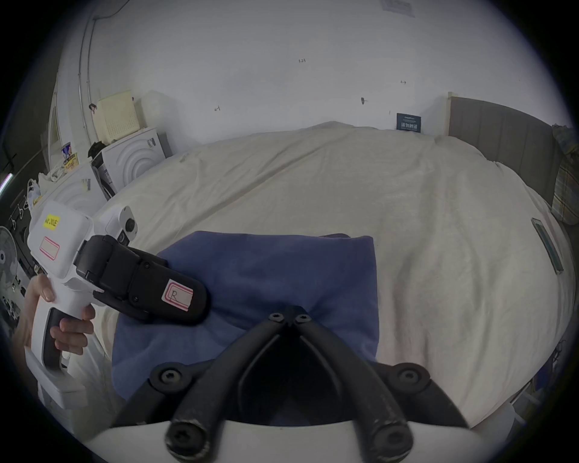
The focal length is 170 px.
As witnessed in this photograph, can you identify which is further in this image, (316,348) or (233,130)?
(233,130)

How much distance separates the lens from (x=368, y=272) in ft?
0.416

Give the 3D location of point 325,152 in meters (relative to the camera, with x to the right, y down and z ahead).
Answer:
(0.094, -0.207, 0.416)

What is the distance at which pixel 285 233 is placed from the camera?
210 millimetres

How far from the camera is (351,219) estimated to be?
0.211 m

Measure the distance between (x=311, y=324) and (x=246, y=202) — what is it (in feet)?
0.772

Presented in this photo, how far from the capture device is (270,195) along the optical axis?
283 millimetres

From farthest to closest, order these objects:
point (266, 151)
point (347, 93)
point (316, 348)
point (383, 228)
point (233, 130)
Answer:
point (233, 130) → point (347, 93) → point (266, 151) → point (383, 228) → point (316, 348)

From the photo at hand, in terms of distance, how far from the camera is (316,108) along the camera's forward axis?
0.870m

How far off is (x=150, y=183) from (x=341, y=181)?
2.358 ft

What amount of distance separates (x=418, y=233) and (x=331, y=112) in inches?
39.89

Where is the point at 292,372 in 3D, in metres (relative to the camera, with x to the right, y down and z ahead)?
(0.002, 0.080, 0.076)

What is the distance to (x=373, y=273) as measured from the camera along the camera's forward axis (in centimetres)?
12.8

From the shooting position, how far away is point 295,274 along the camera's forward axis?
0.422 feet

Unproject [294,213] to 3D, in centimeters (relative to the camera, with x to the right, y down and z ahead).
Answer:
(0.7, -2.6, 23.9)

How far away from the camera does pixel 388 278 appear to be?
0.462 feet

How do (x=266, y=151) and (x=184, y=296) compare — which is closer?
(x=184, y=296)

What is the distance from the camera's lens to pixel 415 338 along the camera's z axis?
93mm

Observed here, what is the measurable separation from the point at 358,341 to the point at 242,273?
0.330ft

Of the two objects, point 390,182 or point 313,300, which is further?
point 390,182

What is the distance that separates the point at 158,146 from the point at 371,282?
5.543ft

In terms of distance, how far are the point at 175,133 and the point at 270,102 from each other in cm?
91.2

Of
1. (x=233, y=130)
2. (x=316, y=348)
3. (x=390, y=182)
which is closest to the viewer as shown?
(x=316, y=348)
